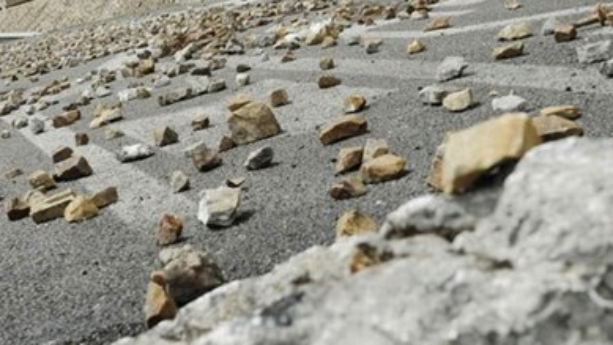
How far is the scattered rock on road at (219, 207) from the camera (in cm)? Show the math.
Edges: (197, 206), (241, 206)
Real span ≈ 14.8 cm
Apparent span = 241 − 197 = 44 px
Focal length ≈ 950 px
Depth = focal length × real span ÷ apparent span = 950 × 14.8 ÷ 44 = 319.5 cm
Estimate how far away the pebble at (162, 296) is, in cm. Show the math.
Edges: (156, 272), (156, 324)
Real span ≈ 13.4 cm
Apparent span = 324 − 272 = 52 px
Depth = focal length × real span ÷ apparent span = 950 × 13.4 ÷ 52 = 244.8 cm
